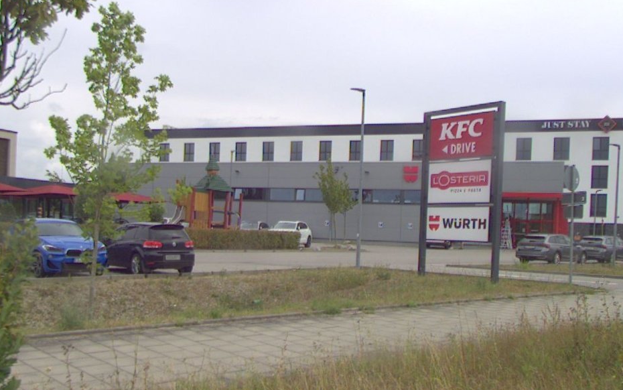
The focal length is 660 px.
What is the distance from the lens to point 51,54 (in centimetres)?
308

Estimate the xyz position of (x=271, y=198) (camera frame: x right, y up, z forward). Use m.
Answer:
(-3.65, -0.38, 59.76)

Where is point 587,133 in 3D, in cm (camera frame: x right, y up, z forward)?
(3141, 669, 8080)

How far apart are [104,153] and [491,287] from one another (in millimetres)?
8686

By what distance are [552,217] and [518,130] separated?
27.9m

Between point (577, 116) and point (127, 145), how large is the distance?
77222 mm

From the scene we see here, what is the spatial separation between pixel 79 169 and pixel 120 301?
456cm

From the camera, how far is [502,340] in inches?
330

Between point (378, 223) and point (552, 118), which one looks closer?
point (378, 223)

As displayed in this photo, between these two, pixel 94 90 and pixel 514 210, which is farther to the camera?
pixel 514 210

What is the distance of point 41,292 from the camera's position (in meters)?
14.9

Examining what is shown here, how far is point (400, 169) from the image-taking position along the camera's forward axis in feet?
186

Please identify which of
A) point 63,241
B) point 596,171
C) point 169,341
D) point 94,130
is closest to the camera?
point 169,341

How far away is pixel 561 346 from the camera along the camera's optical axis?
26.0 feet

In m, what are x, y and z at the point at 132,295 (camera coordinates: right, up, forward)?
(-4.48, -2.42, 16.13)

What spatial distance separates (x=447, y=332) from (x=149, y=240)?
10.7 meters

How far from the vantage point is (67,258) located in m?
16.5

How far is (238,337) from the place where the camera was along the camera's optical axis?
26.5 feet

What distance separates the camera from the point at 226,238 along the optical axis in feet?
112

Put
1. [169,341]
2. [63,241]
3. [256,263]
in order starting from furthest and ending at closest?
[256,263], [63,241], [169,341]

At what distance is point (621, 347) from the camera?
815 cm

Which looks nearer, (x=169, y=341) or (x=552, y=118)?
(x=169, y=341)

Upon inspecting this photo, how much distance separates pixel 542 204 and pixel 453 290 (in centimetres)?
4554
